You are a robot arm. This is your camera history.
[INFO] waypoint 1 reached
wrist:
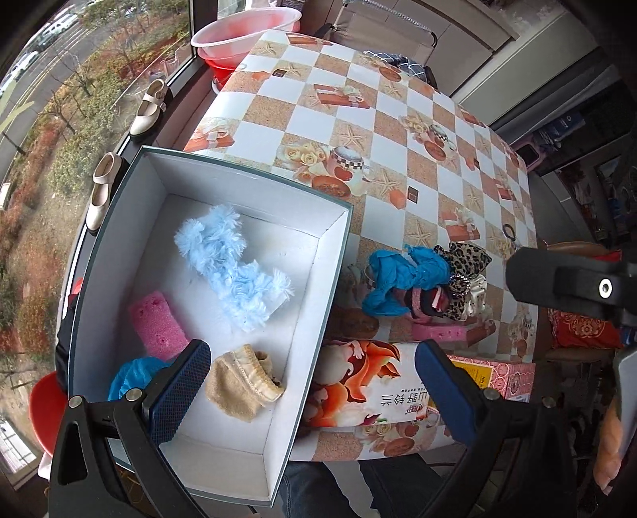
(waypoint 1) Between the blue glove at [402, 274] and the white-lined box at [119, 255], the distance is 29.2cm.
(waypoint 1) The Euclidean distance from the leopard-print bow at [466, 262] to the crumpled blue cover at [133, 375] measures 38.9cm.
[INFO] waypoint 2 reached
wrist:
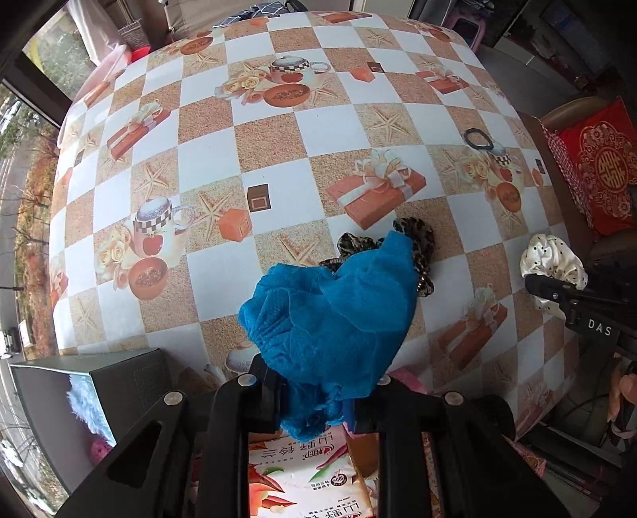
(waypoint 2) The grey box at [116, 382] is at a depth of 11.7cm.
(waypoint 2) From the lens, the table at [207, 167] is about 21.1cm away.
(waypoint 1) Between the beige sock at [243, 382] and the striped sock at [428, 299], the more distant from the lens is the striped sock.
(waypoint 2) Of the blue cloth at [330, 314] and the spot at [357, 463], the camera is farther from the spot at [357, 463].
